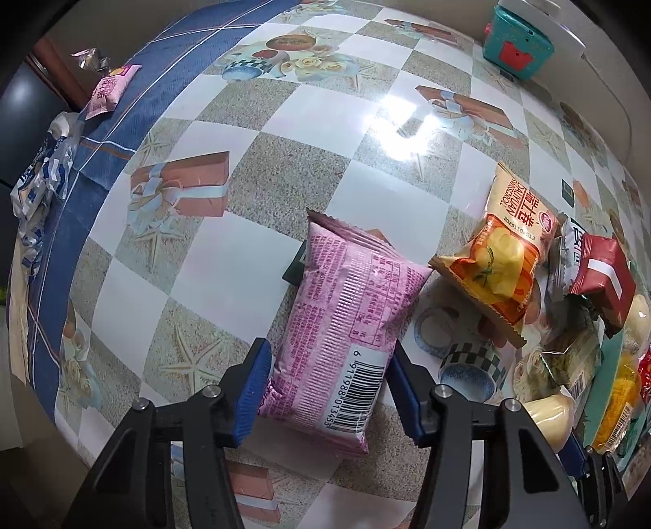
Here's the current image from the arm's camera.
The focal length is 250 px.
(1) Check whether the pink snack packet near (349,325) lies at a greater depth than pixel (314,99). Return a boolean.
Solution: false
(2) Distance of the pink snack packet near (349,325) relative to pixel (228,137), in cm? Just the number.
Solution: 14.9
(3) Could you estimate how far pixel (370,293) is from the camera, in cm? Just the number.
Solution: 9.2
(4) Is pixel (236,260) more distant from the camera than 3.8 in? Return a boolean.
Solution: true
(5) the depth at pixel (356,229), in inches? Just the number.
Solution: 4.3
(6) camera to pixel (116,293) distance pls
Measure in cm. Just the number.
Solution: 13.0
